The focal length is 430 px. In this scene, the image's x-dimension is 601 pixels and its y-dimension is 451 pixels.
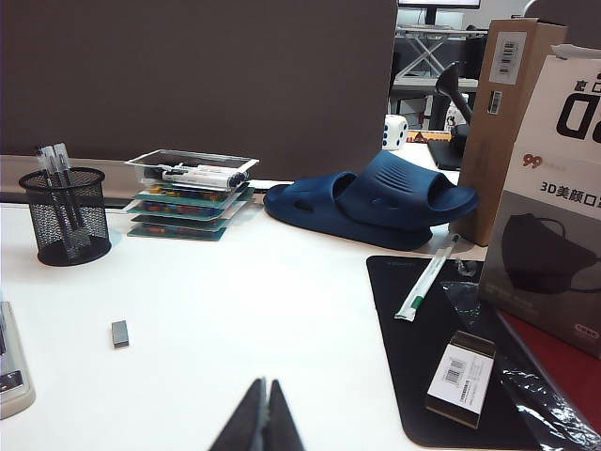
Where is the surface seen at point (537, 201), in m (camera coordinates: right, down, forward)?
(0.211, -0.021, 0.390)

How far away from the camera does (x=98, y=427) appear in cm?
30.2

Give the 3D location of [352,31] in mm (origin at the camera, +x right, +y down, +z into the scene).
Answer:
(75, -309, 688)

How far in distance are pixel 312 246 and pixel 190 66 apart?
380 millimetres

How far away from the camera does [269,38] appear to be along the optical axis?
0.696 meters

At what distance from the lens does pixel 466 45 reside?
3.942 m

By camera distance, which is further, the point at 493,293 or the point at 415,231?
the point at 415,231

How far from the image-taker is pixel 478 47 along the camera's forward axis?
3.849 metres

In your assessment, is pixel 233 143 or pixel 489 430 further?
pixel 233 143

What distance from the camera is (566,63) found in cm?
36.2

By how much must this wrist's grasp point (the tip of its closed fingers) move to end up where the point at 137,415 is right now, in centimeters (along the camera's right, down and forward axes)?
(-11.4, 10.2, 21.7)

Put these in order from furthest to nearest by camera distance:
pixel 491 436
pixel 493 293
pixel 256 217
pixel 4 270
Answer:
pixel 256 217 → pixel 4 270 → pixel 493 293 → pixel 491 436

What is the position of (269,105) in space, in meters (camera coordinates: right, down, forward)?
(-0.062, -0.205, 0.738)

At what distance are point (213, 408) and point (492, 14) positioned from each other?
14.783 feet

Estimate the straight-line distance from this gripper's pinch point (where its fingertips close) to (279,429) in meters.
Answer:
0.016

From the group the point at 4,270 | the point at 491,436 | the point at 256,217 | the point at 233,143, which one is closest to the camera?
the point at 491,436

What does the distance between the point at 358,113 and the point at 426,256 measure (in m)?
0.297

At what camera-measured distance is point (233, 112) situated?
0.745 meters

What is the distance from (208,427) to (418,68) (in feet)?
14.279

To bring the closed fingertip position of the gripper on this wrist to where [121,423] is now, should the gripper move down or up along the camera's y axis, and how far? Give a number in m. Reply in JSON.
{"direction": "down", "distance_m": 0.105}

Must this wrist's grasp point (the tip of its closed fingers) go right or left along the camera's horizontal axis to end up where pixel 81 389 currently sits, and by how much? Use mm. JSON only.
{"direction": "left", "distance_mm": 166}

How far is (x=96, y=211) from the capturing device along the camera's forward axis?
0.527 m

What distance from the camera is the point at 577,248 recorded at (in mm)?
369

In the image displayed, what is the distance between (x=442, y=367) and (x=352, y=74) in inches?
20.43

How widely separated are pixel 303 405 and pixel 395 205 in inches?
12.38

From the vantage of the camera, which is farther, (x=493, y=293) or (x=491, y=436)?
(x=493, y=293)

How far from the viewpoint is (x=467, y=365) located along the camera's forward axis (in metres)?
0.348
